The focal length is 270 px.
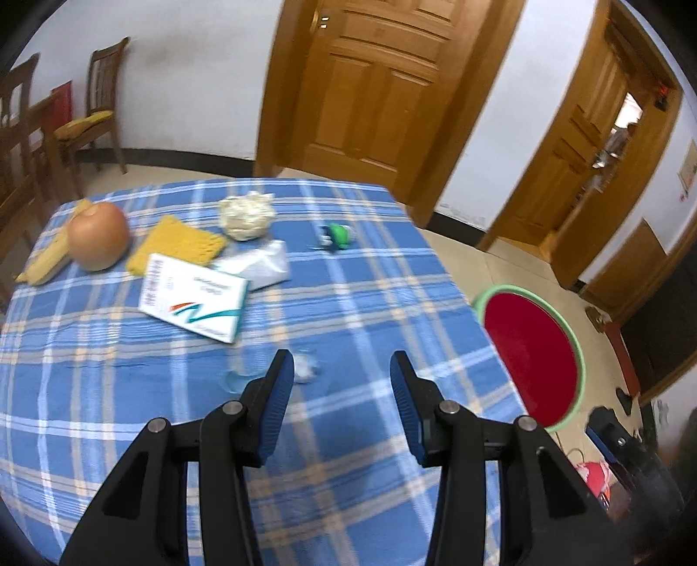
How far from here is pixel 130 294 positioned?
0.19m

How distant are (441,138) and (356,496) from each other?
1.43 meters

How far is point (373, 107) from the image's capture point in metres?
1.17

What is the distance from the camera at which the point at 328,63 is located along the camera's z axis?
100.7 centimetres

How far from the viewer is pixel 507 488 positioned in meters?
0.05

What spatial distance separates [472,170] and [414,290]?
1160 millimetres

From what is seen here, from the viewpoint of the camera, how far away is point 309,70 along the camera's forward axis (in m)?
1.04

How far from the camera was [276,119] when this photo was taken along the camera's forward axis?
108.1cm

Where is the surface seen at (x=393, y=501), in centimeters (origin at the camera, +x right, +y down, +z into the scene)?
(3.4, 15.0, 14.2)

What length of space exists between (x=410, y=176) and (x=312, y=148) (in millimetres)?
586

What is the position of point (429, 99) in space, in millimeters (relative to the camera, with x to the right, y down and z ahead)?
(430, -967, 1065)

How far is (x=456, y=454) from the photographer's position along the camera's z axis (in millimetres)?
56

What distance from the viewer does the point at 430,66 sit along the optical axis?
0.93 m

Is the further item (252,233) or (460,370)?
(252,233)

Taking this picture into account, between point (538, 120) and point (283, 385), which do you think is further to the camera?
point (538, 120)

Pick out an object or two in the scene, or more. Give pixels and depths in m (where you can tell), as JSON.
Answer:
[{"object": "crumpled paper ball", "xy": [247, 214], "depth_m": 0.237}, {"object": "yellow sponge cloth", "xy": [181, 247], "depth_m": 0.221}, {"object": "orange round fruit", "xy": [98, 237]}, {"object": "white plastic packet", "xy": [257, 264], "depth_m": 0.220}, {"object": "clear crumpled wrapper", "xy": [304, 370]}]

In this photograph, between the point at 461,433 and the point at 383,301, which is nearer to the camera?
the point at 461,433

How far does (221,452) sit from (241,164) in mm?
1494
